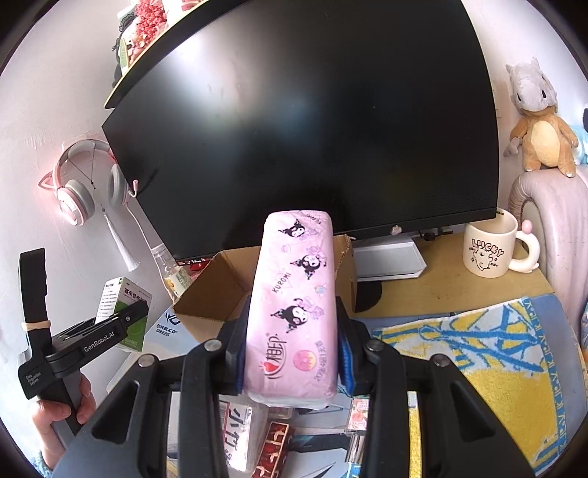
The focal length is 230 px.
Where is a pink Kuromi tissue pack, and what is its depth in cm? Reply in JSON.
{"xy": [290, 352], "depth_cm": 7.8}
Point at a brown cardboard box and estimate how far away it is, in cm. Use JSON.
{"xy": [215, 298], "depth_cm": 37.2}
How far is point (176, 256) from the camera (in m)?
0.45
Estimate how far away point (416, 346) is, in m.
0.23
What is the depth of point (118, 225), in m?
0.43
